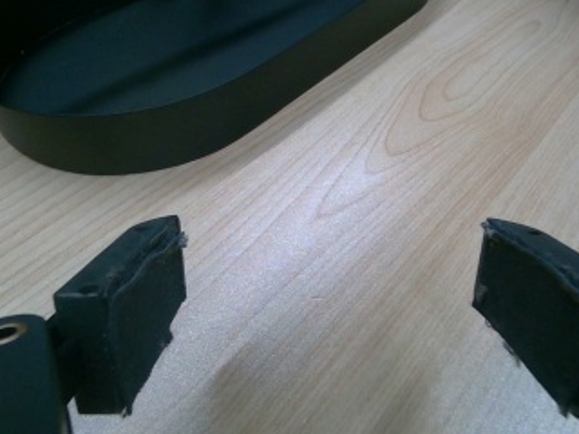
Question: Looking at this photo, would you say point [370, 28] is nearer to the camera than point [136, 373]? Answer yes or no.
Answer: No

Question: Looking at this photo, would you say point [489, 136] is nearer to the camera than point [18, 308]? Answer yes or no.
Answer: No

Question: Looking at this photo, would you say point [241, 302] is nearer to the camera than point [201, 33]? Answer yes or no.
Answer: Yes

